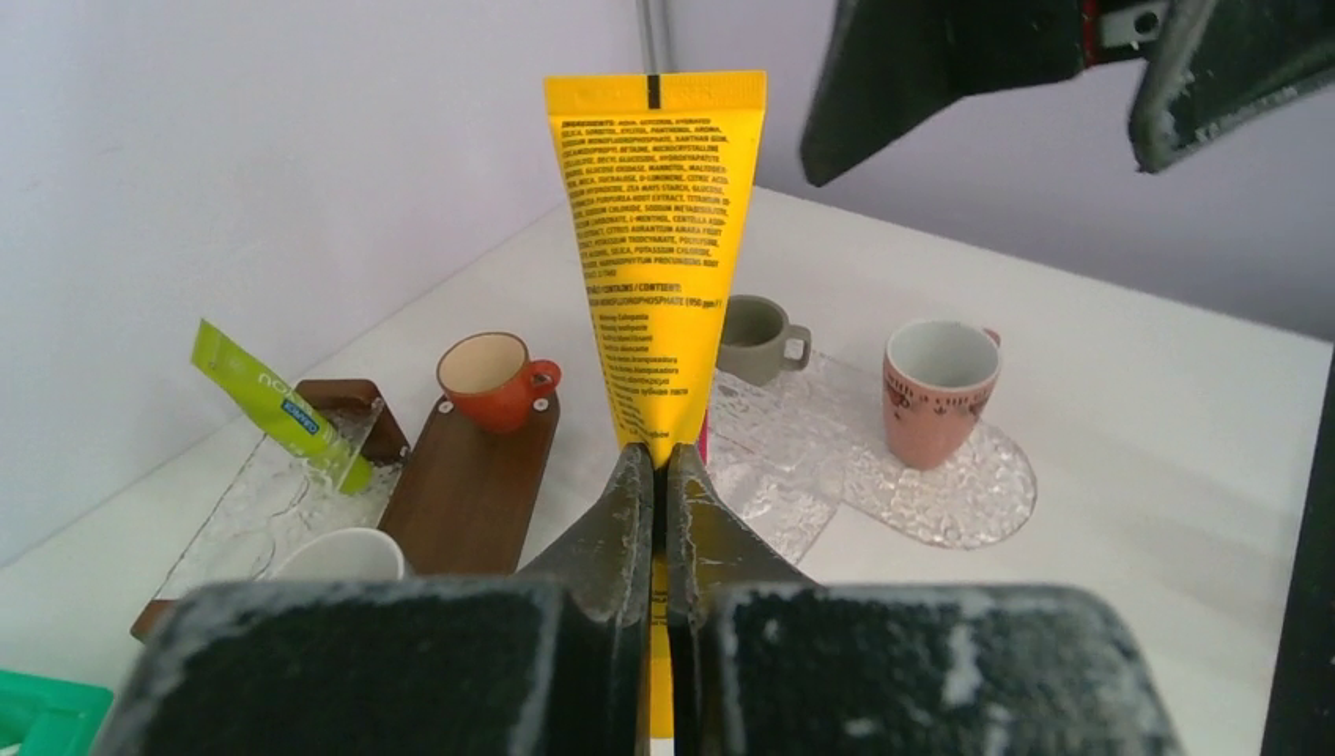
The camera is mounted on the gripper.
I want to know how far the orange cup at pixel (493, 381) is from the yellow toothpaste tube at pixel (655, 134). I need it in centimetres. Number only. 37
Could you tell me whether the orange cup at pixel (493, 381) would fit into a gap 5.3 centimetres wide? no
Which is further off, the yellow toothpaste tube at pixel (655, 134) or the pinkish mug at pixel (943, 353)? pinkish mug
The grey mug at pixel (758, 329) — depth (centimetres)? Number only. 54
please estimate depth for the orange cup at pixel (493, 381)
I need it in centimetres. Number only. 48
